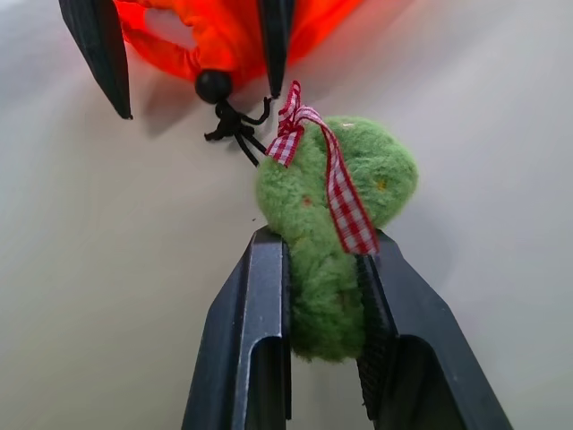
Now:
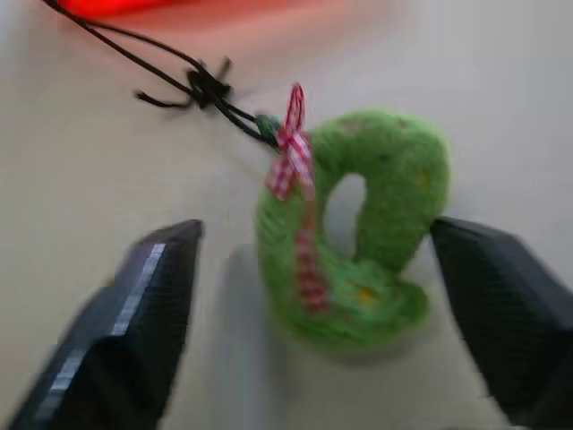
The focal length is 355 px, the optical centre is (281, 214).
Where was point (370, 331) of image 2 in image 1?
moved
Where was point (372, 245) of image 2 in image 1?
moved
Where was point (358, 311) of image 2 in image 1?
moved
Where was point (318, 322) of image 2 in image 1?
moved
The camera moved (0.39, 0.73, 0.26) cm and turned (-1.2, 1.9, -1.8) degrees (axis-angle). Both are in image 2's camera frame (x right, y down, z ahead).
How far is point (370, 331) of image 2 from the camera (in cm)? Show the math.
Match in image 1: it moved, so can't triangulate
Depth ≈ 8.7 cm
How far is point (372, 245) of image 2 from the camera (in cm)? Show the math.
Match in image 1: it moved, so can't triangulate
Depth ≈ 9.9 cm
